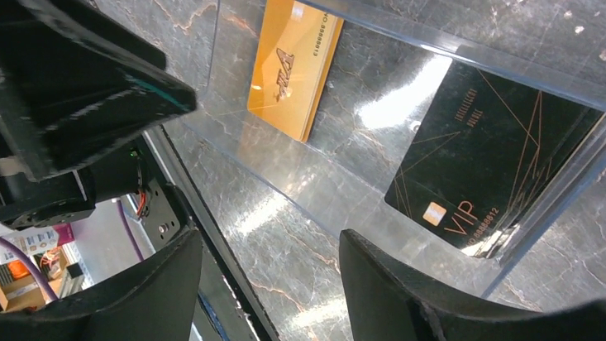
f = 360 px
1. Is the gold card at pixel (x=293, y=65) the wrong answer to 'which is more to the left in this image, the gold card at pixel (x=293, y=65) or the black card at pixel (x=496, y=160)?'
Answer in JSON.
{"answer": "no"}
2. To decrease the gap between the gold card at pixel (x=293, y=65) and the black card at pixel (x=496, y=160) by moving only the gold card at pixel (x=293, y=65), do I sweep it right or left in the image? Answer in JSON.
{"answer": "right"}
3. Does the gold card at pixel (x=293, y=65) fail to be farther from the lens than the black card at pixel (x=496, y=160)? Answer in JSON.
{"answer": "no"}
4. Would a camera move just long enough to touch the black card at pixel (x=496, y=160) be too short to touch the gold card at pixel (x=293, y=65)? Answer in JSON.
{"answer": "yes"}
